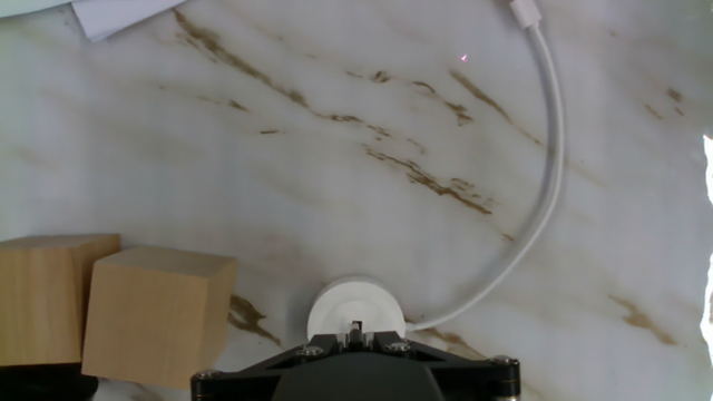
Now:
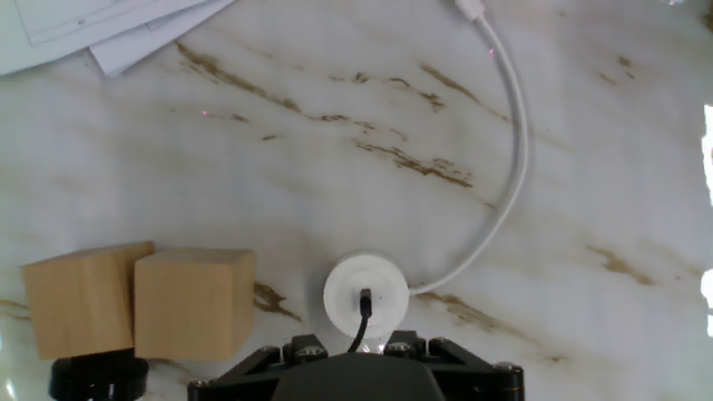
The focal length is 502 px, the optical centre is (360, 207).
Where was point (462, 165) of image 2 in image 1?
[483, 189]
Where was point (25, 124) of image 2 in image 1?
out of view
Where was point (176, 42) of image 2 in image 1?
[174, 10]
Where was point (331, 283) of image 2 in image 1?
[319, 309]
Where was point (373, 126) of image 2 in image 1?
[389, 133]
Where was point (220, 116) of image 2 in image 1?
[214, 101]
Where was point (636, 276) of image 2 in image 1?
[658, 334]
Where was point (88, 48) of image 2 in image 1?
[70, 4]
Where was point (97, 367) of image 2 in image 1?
[38, 376]
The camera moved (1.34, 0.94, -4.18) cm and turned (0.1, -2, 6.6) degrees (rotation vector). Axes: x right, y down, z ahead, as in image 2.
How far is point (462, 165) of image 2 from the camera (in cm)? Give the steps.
Match in image 1: (483, 189)
Lens distortion: small
With the camera's turn undone = (483, 189) rotated by (-0.1, 2, -6.6) degrees = (499, 175)
Parallax in x = 499 - 462 = 37 px
Pixels from centre = 499 - 360 = 139 px
Depth = (focal length * move right - pixels from centre * move ahead) / parallax = (502 * 1.34 - 139 * (-4.18)) / 37 = (672.68 - (-581.02)) / 37 = 1253.7 / 37 = 33.9 cm
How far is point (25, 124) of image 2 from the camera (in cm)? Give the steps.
Match in image 1: out of view, so can't triangulate
Estimated depth ~ 33.9 cm
